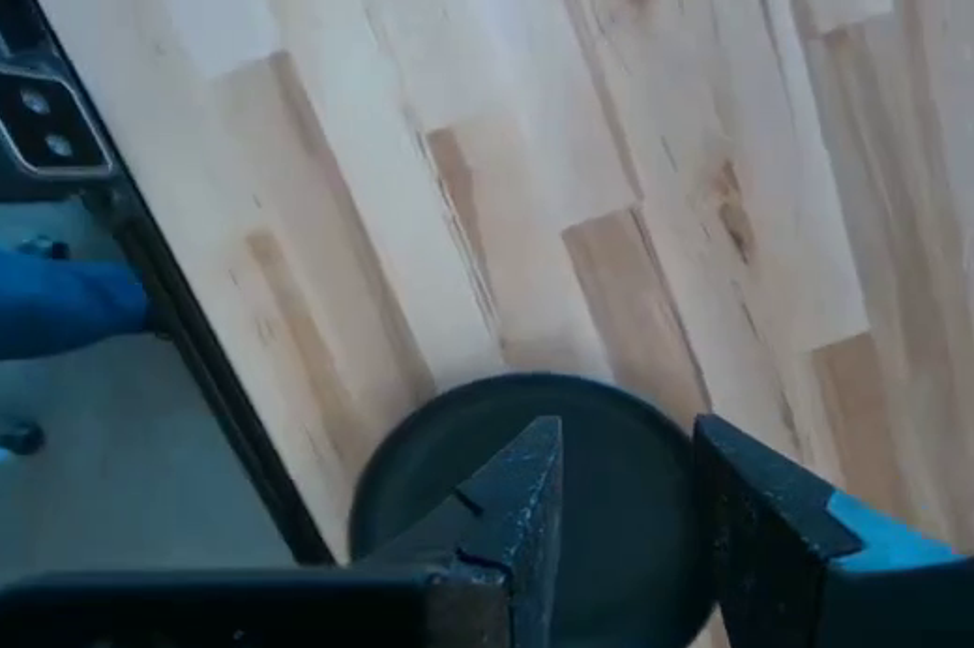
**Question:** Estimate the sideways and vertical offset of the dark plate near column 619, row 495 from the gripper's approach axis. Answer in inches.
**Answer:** right: 0.5 inches; down: 5.2 inches

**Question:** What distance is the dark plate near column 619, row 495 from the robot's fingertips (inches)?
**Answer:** 8.6 inches

